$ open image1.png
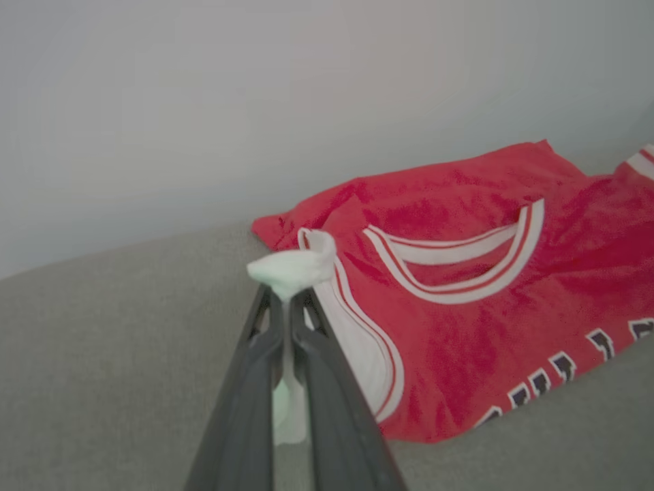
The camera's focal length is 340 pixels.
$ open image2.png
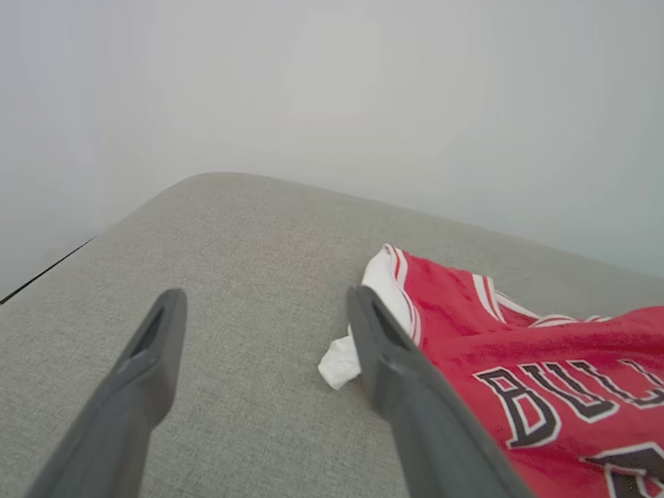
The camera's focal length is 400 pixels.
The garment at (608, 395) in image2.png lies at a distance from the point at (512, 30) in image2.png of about 43.9 cm.
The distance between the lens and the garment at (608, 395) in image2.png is 24.6 cm.
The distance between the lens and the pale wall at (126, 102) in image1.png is 27.7 cm.
